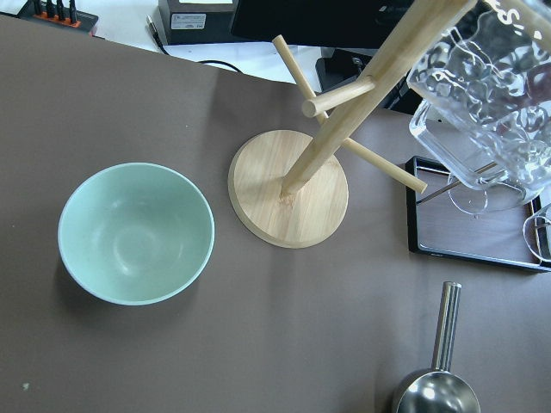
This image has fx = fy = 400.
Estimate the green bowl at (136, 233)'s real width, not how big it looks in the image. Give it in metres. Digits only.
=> 0.132
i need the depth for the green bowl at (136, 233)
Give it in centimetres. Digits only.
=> 40.1
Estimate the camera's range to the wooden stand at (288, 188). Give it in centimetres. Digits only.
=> 45.4
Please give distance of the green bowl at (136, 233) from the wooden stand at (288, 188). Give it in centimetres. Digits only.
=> 17.1
